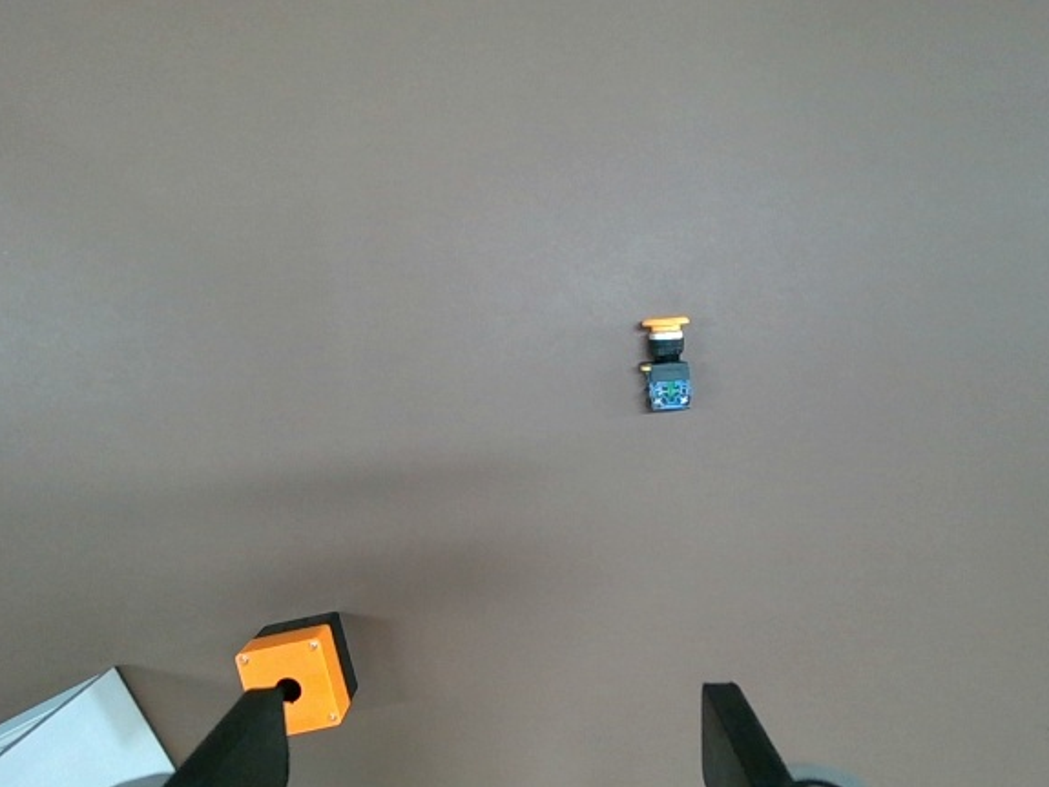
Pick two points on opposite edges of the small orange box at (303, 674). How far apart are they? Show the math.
Actual span ≈ 8.5 cm
Endpoints: (246, 689), (349, 664)
Span in the image = √((349 − 246)² + (689 − 664)²) = 106 px
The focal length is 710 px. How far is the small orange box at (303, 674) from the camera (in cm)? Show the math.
Distance from the camera = focal length × actual span ÷ span in the image = 710 × 8.5 ÷ 106 = 56.9 cm
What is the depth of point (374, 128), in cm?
58.6
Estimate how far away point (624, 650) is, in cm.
64.9
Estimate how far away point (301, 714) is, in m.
0.587
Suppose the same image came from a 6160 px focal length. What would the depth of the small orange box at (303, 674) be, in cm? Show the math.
Distance from the camera = focal length × actual span ÷ span in the image = 6160 × 8.5 ÷ 106 = 494.0 cm
